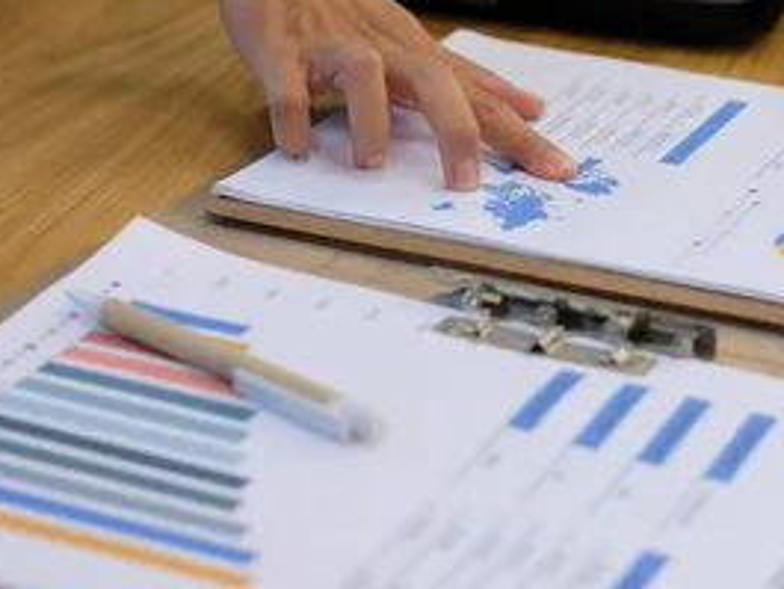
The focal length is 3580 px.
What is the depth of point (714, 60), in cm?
141.7
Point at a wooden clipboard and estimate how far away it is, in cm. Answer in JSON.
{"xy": [738, 309], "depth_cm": 117.2}
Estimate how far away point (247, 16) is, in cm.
133.3
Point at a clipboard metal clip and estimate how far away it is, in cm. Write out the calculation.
Position in the image: (566, 324)
Opposite edges: (433, 300), (714, 350)
Apparent size = sqrt((714 - 433)^2 + (350 - 300)^2) = 285 px
Physical size: about 9.2 cm
Distance from the camera = focal length * physical size / apparent size = 3580 * 9.2 / 285 = 115.6 cm
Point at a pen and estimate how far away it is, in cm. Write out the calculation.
Position in the image: (235, 368)
Opposite edges: (69, 291), (377, 433)
Apparent size = sqrt((377 - 69)^2 + (433 - 291)^2) = 339 px
Physical size: about 10.5 cm
Distance from the camera = focal length * physical size / apparent size = 3580 * 10.5 / 339 = 110.9 cm
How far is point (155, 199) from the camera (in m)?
1.272
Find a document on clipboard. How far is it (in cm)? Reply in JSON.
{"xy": [747, 193], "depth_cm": 125.8}
